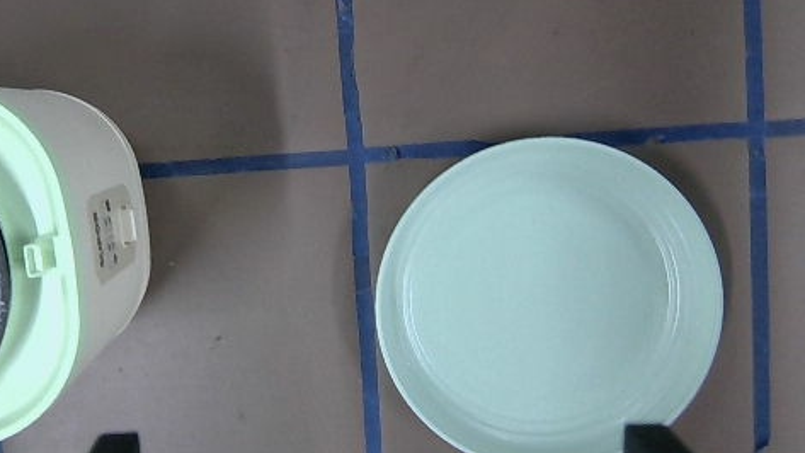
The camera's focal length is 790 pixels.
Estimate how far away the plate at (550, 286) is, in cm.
46.3
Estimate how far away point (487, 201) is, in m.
0.468
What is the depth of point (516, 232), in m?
0.472
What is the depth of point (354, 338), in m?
0.493
